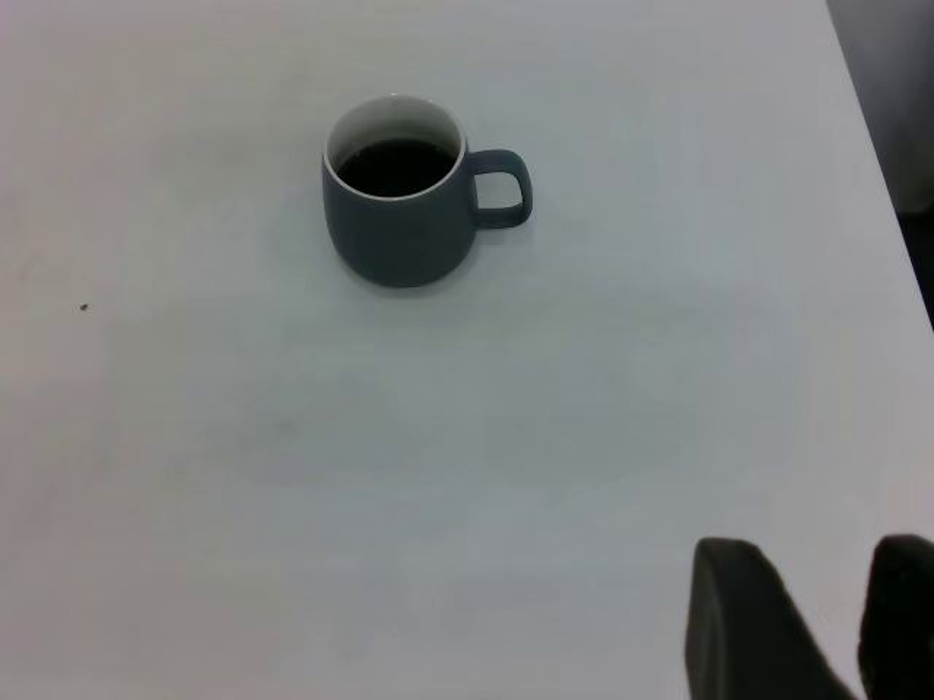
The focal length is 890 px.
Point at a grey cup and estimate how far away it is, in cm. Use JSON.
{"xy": [400, 200], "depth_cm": 49.4}
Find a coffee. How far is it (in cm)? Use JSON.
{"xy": [394, 164], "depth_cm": 56.9}
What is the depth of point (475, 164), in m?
0.558
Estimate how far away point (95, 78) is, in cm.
65.6
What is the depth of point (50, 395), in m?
0.528
